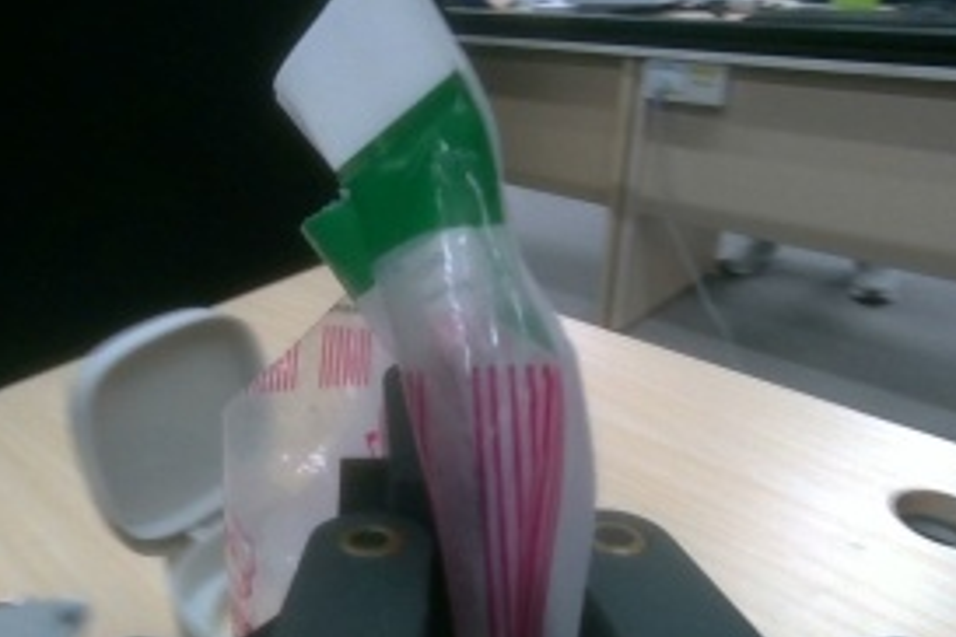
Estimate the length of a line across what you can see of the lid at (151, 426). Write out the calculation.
True size ≈ 7.9 cm
Edges: (121, 531), (186, 309)
Apparent size = √((186 − 121)² + (531 − 309)²) = 231 px
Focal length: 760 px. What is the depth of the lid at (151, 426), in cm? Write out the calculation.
Distance from the camera = focal length × true size / apparent size = 760 × 7.9 / 231 = 26.0 cm
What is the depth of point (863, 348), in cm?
179.0
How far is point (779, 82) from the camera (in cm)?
144.6
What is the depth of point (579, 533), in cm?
6.9
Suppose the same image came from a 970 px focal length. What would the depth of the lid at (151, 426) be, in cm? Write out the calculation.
Distance from the camera = focal length × true size / apparent size = 970 × 7.9 / 231 = 33.2 cm
